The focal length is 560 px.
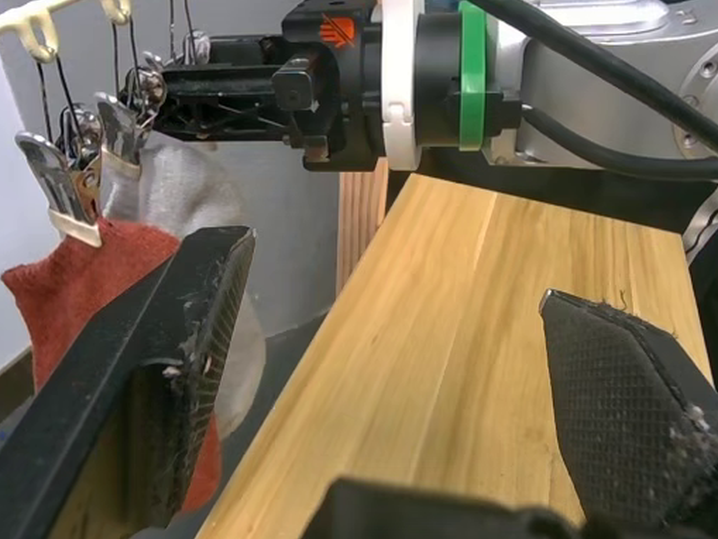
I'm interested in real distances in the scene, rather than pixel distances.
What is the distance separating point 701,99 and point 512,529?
0.16 metres

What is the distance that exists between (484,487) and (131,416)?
1.022 feet

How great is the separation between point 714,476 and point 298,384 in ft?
1.19

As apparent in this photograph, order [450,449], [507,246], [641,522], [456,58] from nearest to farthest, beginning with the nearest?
[641,522]
[456,58]
[450,449]
[507,246]

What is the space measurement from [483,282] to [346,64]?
0.32 m

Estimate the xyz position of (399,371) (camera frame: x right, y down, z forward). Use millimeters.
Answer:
(29, 74, 411)

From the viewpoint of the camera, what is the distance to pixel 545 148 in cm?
18.8

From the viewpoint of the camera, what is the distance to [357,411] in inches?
15.27

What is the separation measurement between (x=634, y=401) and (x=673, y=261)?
0.47 m

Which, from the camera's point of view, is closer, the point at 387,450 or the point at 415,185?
the point at 387,450

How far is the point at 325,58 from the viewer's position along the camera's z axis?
0.578 feet

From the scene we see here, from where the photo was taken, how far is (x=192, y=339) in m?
0.07

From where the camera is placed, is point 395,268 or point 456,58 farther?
point 395,268

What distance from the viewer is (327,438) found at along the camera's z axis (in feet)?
1.22

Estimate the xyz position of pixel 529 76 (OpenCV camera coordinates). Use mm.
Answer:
(55, -62, 178)

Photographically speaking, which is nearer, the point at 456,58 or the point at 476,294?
the point at 456,58

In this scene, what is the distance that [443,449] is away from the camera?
0.36 metres

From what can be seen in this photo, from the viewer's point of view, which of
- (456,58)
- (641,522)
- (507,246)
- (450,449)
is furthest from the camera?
(507,246)

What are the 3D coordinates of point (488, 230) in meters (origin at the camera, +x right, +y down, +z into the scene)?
(0.121, -0.037, 0.522)

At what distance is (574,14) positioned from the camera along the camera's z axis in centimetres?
16.9

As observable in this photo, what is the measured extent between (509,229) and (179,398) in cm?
48.5

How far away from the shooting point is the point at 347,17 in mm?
178

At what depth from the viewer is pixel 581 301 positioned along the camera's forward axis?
97 mm
